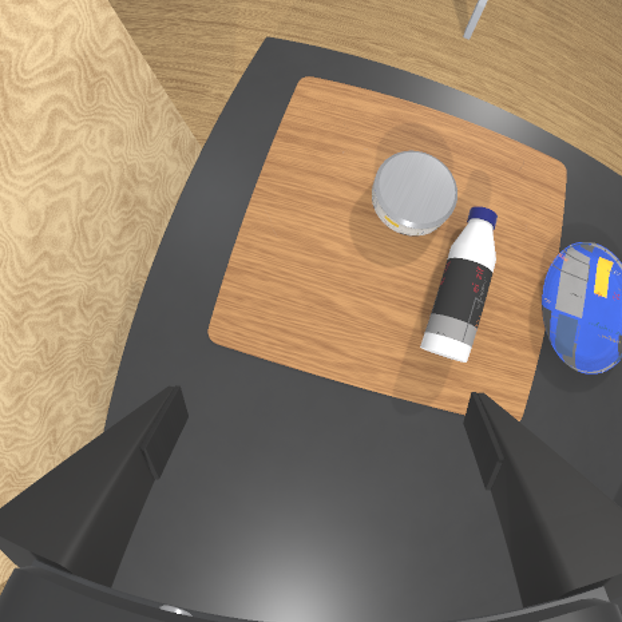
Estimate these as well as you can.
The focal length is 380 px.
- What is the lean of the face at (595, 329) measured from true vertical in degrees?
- 90°
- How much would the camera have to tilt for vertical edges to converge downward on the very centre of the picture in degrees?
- 5°
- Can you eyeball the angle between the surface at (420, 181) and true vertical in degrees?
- 90°
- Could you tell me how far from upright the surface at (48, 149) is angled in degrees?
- 0°
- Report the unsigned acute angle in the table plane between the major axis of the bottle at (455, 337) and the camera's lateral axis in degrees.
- 71°
